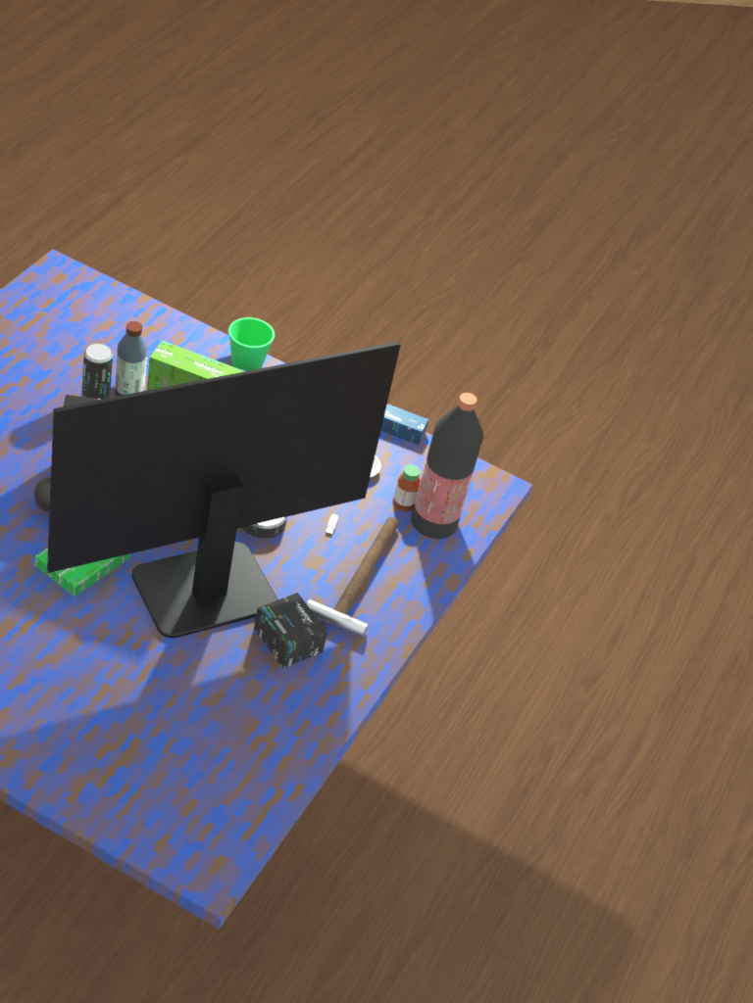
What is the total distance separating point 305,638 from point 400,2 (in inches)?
144.08

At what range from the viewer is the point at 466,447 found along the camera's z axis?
2.916 metres

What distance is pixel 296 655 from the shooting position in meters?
2.800

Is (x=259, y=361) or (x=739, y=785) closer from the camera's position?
(x=259, y=361)

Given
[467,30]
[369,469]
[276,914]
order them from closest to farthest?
[369,469], [276,914], [467,30]

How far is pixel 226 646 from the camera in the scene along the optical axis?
9.243 ft

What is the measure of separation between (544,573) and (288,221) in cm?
144.3

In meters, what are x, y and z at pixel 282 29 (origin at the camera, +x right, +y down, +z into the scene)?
(-0.314, -1.581, 5.594)

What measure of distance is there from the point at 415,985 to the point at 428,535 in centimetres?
87.5

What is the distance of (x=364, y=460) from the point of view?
9.297ft

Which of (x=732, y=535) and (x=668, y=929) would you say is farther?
(x=732, y=535)

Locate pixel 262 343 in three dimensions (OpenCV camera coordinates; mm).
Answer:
(-228, -316, 3330)

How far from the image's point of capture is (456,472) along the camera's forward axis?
295.7cm

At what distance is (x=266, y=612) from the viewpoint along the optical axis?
2810 millimetres

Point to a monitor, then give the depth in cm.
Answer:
[213,475], 268.4 cm

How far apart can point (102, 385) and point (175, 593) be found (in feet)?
1.558

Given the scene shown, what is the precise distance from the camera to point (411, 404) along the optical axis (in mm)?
4374

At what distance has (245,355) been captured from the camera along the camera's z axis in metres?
3.270
